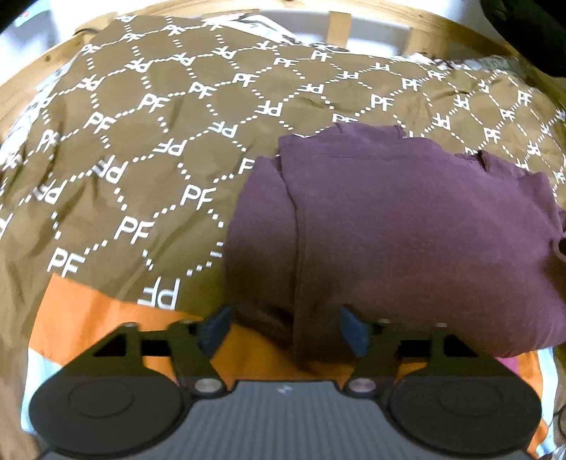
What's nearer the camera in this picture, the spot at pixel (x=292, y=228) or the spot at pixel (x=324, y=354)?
The spot at pixel (x=324, y=354).
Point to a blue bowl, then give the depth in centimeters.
Not visible.
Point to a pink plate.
Not in view.
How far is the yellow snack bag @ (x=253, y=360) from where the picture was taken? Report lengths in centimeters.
Can't see any yellow snack bag.
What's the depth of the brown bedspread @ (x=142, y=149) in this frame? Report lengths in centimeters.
~23.7 centimeters.
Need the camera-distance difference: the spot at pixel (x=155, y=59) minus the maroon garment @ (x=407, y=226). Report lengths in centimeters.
~4.0 centimeters.
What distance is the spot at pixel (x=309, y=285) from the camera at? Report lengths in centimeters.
~18.4 centimeters.
